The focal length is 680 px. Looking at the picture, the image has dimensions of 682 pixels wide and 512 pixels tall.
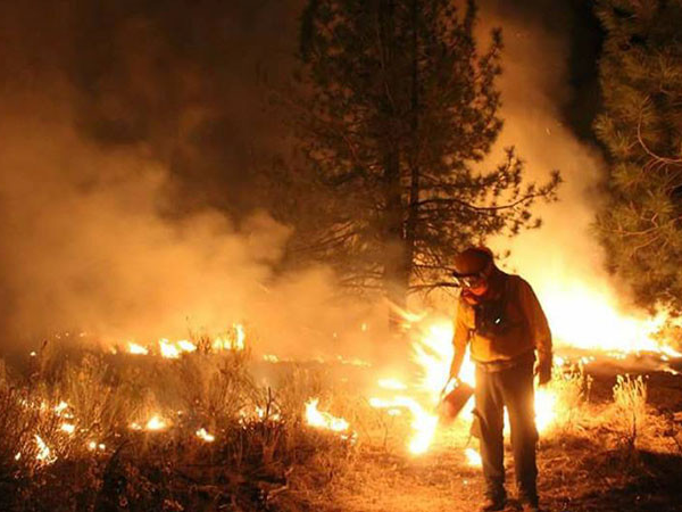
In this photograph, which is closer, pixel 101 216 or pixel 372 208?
pixel 372 208

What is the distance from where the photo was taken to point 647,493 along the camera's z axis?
4633mm

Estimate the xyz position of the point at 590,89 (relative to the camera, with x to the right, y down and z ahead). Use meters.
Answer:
(5.95, -3.97, 16.30)

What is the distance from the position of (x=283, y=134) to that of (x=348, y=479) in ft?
16.1

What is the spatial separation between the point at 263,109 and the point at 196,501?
5.38 meters

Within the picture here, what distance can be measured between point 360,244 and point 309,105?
73.7 inches

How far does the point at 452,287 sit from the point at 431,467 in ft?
13.3

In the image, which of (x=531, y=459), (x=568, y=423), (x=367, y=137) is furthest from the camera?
(x=367, y=137)

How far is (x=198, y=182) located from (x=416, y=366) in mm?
5376

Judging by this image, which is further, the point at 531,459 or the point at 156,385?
the point at 156,385

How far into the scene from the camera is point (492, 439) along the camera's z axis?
4412 mm

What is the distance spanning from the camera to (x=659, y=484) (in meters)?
4.77

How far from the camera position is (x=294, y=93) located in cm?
833

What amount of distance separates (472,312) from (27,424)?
294 cm

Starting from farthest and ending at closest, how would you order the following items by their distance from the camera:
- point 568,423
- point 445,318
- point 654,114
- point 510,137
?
point 510,137, point 445,318, point 654,114, point 568,423

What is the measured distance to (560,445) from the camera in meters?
5.68

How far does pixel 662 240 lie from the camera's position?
24.1 feet

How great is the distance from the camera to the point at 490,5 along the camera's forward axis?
39.8ft

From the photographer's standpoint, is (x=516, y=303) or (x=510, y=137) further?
(x=510, y=137)

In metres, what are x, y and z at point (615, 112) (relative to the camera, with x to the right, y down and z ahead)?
(3.25, -1.70, 8.10)

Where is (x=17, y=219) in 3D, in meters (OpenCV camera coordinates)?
(-5.40, -0.62, 11.44)

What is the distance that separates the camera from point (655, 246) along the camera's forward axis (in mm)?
7401

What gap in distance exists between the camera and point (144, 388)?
20.3 feet
